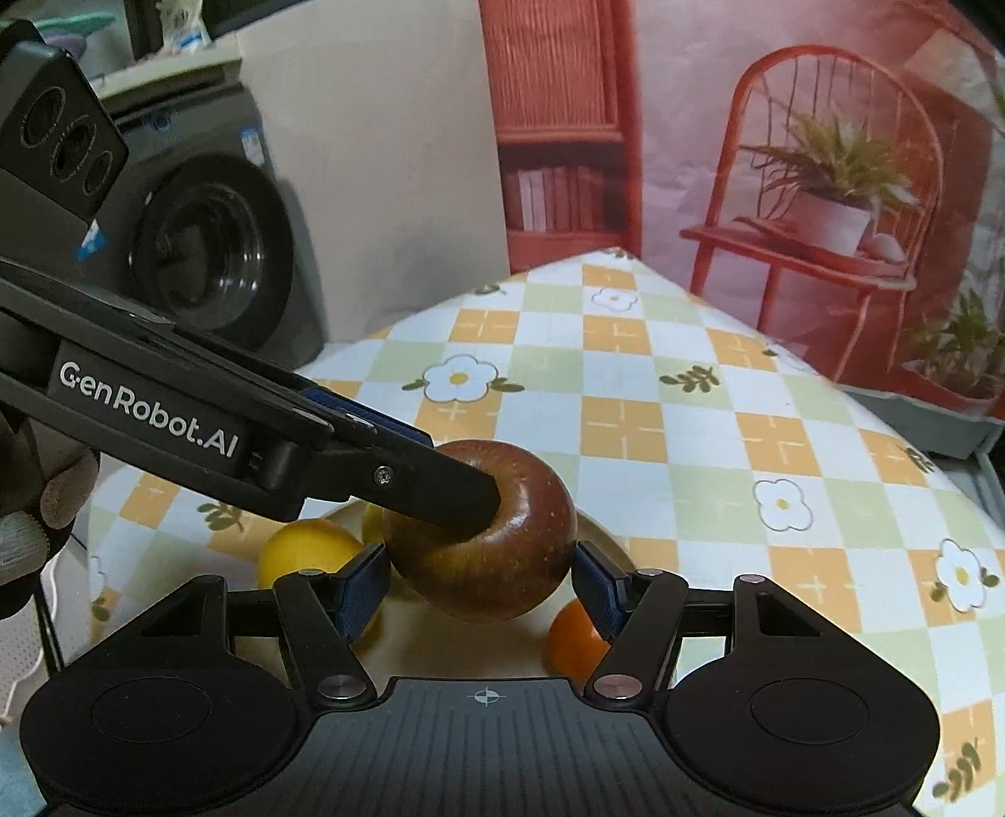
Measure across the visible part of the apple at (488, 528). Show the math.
Actual size ≈ 5.3 cm
Edge pixels: (426, 599), (546, 463)
Size in pixels = √((546 − 426)² + (599 − 463)²) = 181 px
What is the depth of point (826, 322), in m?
0.627
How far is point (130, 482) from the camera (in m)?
0.307
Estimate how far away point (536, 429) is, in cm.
30.1
